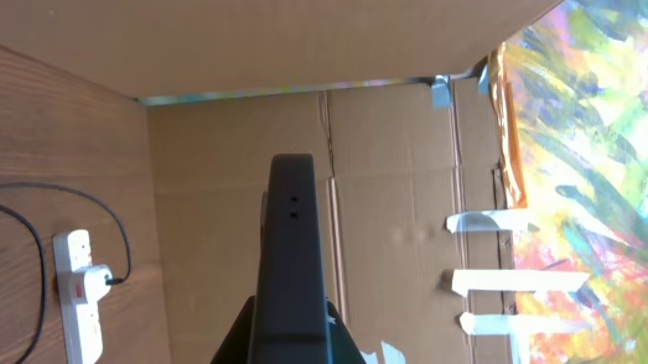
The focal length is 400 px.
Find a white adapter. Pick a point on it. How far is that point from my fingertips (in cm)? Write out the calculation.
Where the fingertips would meet: at (293, 317), depth ≈ 9.5 cm
White adapter: at (82, 277), depth ≈ 57.3 cm
Forward = object depth - fingertip depth = 57.3 - 9.5 = 47.8 cm
Right of the fingertips ≈ -30.7 cm
Down from the fingertips ≈ 11.4 cm
Distance = √(forward² + right² + down²) = √(47.8² + (-30.7)² + 11.4²) = 57.9 cm
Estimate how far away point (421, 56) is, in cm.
73.3
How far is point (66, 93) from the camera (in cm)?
65.3
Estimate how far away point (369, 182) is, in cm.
97.1
